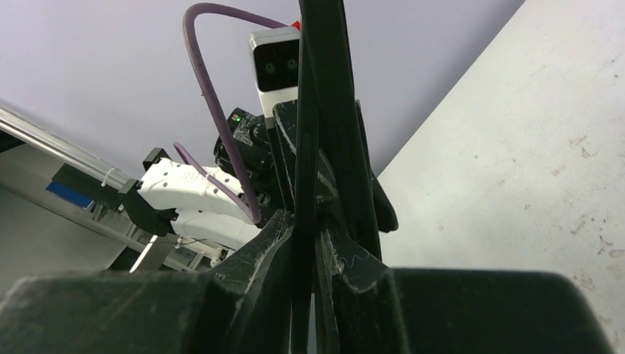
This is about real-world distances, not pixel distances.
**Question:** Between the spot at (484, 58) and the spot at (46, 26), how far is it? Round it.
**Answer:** It comes to 87 centimetres.

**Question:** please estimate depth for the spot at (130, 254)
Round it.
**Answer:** Looks like 312 centimetres.

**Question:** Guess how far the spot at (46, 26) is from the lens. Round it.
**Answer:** Approximately 64 centimetres.

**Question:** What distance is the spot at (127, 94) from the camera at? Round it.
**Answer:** It's roughly 70 centimetres from the lens.

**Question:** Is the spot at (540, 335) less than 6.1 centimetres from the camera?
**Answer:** Yes.

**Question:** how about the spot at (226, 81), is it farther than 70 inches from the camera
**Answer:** No.

